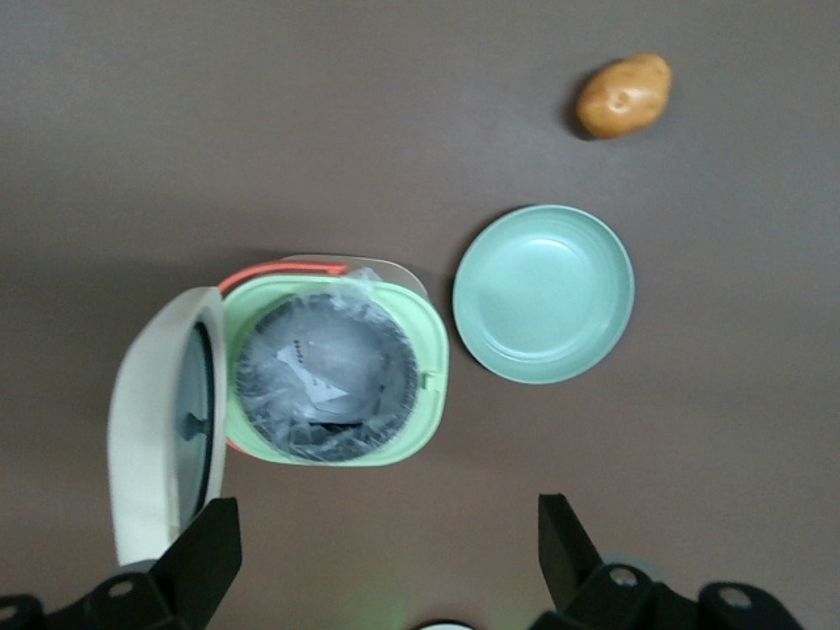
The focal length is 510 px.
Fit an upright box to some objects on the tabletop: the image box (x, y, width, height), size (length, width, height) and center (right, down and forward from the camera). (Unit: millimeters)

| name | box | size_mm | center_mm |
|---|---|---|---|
| turquoise plate | [454, 205, 180, 178] | [195, 194, 20] | [136, -21, 562] |

